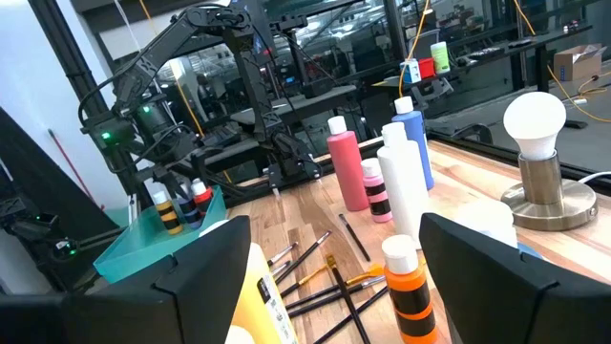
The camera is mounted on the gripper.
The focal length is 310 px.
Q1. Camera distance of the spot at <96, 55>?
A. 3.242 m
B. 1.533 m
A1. A. 3.242 m

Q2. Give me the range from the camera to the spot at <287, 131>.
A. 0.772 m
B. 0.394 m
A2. A. 0.772 m

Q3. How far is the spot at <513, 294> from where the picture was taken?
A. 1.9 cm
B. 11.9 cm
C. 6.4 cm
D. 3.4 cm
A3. C. 6.4 cm

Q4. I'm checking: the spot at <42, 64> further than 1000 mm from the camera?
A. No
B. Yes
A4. B. Yes

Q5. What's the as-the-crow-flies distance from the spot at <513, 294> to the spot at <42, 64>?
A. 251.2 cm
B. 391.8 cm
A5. B. 391.8 cm

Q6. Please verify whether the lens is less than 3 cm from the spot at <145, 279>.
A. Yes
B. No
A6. B. No

